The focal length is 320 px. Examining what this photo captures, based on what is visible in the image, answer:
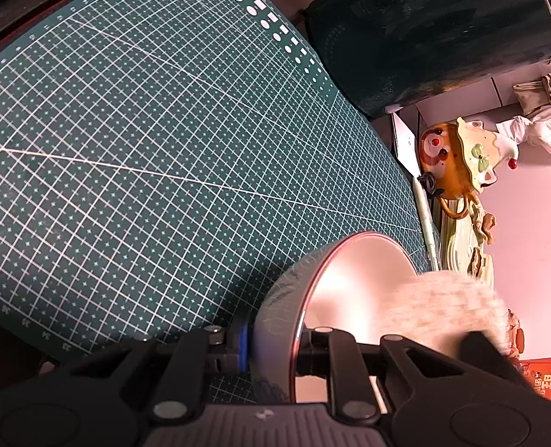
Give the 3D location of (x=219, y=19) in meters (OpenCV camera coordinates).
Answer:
(-0.039, -0.148, 0.195)

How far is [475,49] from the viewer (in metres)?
0.21

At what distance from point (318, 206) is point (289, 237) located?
40 mm

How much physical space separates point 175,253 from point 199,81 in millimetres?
103

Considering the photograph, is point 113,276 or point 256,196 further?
point 256,196

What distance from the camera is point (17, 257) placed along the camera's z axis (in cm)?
9.7

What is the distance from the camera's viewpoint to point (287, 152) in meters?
0.22

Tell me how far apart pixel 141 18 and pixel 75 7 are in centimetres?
4.3

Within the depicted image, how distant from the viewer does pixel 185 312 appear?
148mm

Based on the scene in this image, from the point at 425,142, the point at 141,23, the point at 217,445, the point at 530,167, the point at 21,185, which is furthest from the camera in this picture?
the point at 530,167

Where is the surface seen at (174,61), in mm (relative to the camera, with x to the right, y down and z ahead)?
(-58, -96, 165)

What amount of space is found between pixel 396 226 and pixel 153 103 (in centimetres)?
26.3

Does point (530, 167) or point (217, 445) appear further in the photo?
point (530, 167)

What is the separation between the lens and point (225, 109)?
18.6cm

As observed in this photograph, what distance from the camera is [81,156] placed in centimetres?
12.3

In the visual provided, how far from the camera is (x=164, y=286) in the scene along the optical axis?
5.62 inches

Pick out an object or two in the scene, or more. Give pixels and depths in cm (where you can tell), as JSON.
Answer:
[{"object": "bowl", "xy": [359, 283], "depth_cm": 18.3}, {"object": "green cutting mat", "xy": [138, 149], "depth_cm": 14.4}, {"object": "pale sponge", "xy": [445, 309]}, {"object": "dark green jug", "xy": [432, 15], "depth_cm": 21.0}]

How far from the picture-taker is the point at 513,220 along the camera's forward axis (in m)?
1.15
